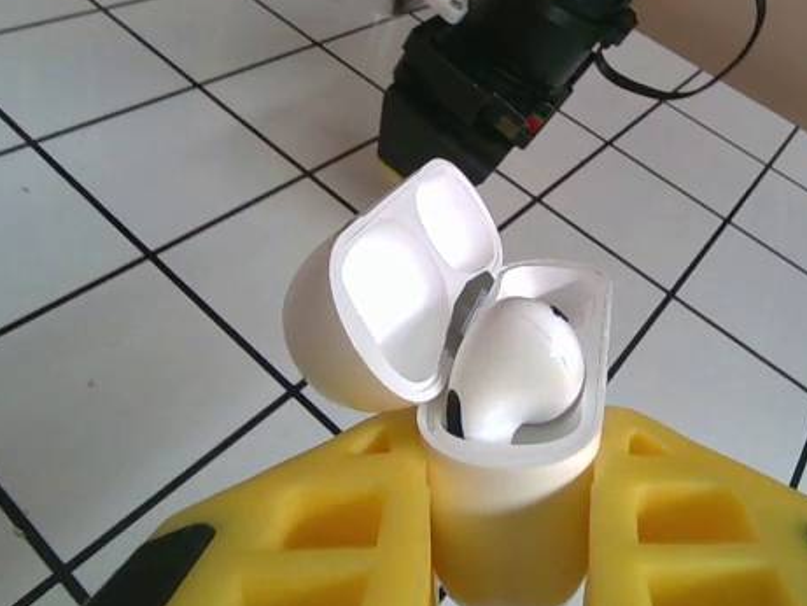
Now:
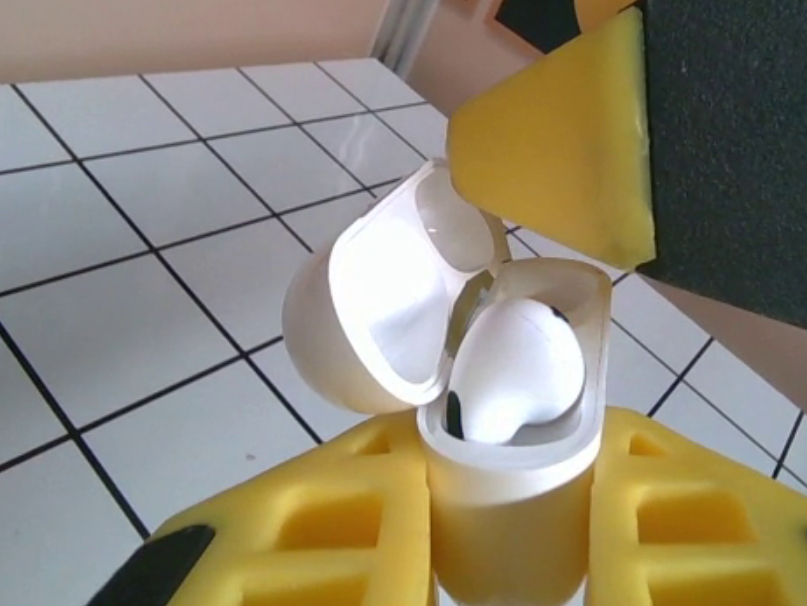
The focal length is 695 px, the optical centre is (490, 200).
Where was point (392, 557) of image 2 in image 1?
on the gripper
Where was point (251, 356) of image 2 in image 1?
[316, 173]
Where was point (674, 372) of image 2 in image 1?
[761, 161]
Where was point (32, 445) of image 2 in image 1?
[115, 265]
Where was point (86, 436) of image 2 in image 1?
[164, 257]
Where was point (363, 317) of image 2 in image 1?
on the gripper
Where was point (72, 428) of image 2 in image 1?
[148, 251]
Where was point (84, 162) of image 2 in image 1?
[111, 9]
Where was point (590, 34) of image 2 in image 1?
moved
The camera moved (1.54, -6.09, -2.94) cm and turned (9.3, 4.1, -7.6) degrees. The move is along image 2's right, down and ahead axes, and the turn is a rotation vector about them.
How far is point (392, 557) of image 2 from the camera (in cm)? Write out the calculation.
Same point in image 1: it moves with the camera, so can't triangulate
Estimated depth ≈ 5.9 cm
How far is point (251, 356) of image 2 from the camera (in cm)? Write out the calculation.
Same point in image 1: (316, 173)
Lens distortion: small
Corrected for the turn = (316, 173) rotated by (-9.3, -4.1, 7.6) degrees = (259, 260)
Parallax in y = 260 − 356 = -96 px
Pixels from centre = 260 − 200 = 60 px
Depth = (focal length × move down − pixels from centre × move ahead) ÷ parallax = (695 × (-6.09) − 60 × (-2.94)) ÷ (-96) = (-4232.55 − (-176.4)) ÷ (-96) = -4056.15 ÷ (-96) = 42.3 cm
